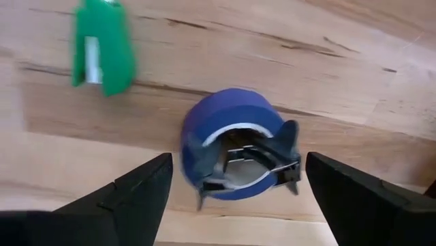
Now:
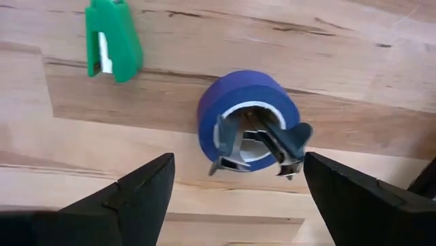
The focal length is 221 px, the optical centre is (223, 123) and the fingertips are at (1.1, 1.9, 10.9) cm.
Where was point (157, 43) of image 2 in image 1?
[152, 53]
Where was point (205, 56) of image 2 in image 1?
[204, 70]
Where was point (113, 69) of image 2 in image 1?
[103, 79]
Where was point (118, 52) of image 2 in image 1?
[109, 60]
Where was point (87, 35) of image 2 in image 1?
[76, 40]
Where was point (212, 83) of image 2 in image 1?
[201, 99]
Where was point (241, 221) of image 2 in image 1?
out of view
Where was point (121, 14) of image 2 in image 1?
[117, 18]
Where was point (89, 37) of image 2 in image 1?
[79, 42]
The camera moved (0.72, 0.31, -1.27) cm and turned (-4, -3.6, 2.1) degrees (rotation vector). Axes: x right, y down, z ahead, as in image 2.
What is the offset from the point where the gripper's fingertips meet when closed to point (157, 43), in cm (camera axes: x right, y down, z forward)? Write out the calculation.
In image 1: (152, 53)
Lens distortion: small
Without the rotation = (152, 53) rotated by (4, 3.6, -2.1) degrees = (163, 40)
Disparity in x = 163 - 157 = 6 px, too small to triangulate
Depth ≈ 12.4 cm
Right of the camera = (x - centre x) · depth / focal length = (157 - 223) · 12.4 / 221 = -3.7 cm
Down from the camera = (y - centre y) · depth / focal length = (43 - 123) · 12.4 / 221 = -4.5 cm
Offset = (right, down, depth) - fingertips = (-3.7, -4.5, 12.4) - (1.1, 1.9, 10.9) = (-4.8, -6.4, 1.5) cm
Would the fingertips close on that exact spot? no
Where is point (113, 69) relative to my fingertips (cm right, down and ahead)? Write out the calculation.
In image 1: (103, 79)
Lens distortion: small
Without the rotation = (103, 79) rotated by (4, 3.6, -2.1) degrees = (117, 69)
Disparity in x = 117 - 113 = 4 px, too small to triangulate
Depth ≈ 11.2 cm
Right of the camera = (x - centre x) · depth / focal length = (113 - 223) · 11.2 / 221 = -5.6 cm
Down from the camera = (y - centre y) · depth / focal length = (69 - 123) · 11.2 / 221 = -2.7 cm
Offset = (right, down, depth) - fingertips = (-5.6, -2.7, 11.2) - (1.1, 1.9, 10.9) = (-6.7, -4.6, 0.3) cm
Would the fingertips close on that exact spot? no
